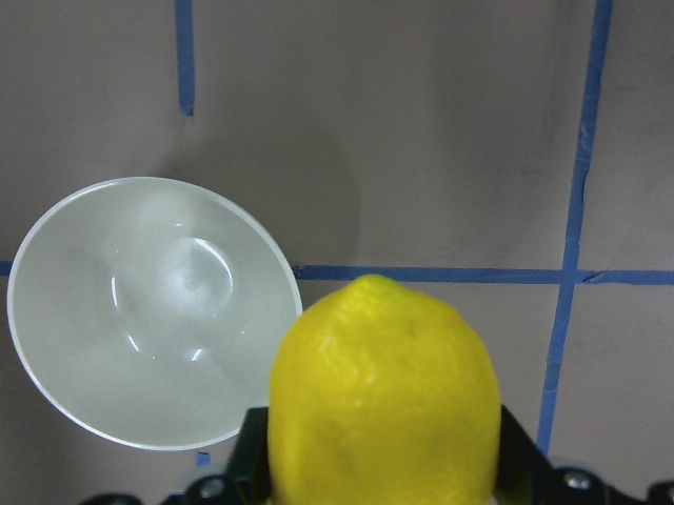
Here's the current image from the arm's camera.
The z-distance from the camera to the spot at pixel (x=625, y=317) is 33.4 cm.
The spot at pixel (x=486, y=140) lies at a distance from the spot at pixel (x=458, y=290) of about 9.9 cm.
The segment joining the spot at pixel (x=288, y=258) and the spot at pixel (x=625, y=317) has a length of 23.3 cm.
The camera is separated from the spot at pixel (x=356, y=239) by 31.6 cm.
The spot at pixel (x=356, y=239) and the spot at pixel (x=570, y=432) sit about 21.6 cm from each other.
